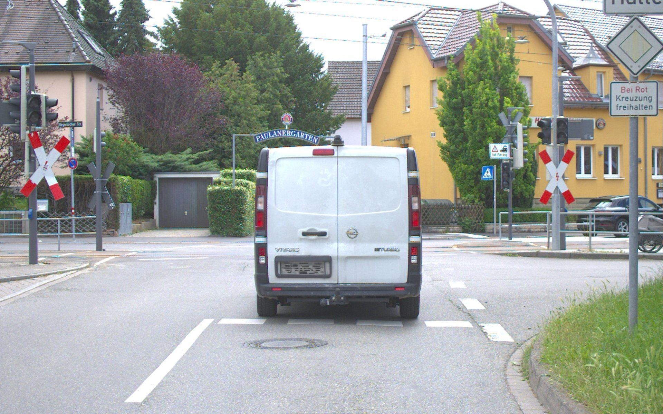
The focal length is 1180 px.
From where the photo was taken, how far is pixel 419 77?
58.1 m

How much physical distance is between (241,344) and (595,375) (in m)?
4.51

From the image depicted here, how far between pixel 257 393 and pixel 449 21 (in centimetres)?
5007

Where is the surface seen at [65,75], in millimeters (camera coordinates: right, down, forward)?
(-12372, -5946, 55479)

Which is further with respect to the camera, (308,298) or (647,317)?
(308,298)

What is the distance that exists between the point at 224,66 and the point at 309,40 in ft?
29.2

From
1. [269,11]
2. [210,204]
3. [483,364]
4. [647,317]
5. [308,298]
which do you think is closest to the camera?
[483,364]

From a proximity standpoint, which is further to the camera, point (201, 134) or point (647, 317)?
point (201, 134)

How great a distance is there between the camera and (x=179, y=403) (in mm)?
8326

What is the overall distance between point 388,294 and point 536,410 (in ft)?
13.8

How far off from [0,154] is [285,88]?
19.1 metres

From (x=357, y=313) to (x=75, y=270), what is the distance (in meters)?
8.52

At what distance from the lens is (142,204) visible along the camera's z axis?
47.4 meters

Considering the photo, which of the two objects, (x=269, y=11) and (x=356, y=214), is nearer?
(x=356, y=214)

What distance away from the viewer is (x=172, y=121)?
53.2 metres

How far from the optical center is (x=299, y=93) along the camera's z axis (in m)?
62.6

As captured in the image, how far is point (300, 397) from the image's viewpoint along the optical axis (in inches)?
334

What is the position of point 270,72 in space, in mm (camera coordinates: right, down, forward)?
(-3118, -6834, 62593)

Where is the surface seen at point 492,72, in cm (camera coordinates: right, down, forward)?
(713, -567, 5168)

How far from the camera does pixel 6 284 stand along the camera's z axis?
62.0 ft

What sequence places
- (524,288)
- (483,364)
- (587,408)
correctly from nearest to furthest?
(587,408) → (483,364) → (524,288)

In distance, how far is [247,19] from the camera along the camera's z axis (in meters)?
64.5

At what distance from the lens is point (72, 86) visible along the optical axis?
2179 inches
